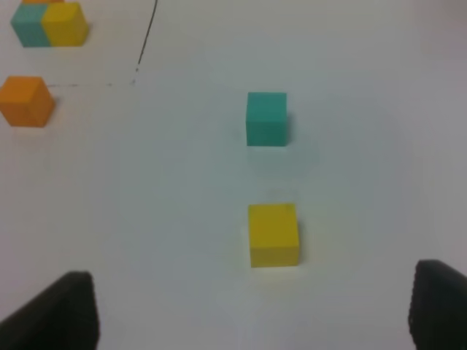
### Of the orange cube @ (x=26, y=101) and the yellow cube @ (x=274, y=242), which has the smaller depth?
the yellow cube

### What's the distance from my viewpoint to the teal cube @ (x=266, y=109)? (in metres) A rough figure will do.
0.44 m

### Not the length, the width: how wide is the teal cube @ (x=266, y=109)? (in metres) A rough figure will do.
0.04 m

### How far should the jaws open to grab the yellow cube @ (x=274, y=242)? (in metres) A rough figure will do.
0.04 m

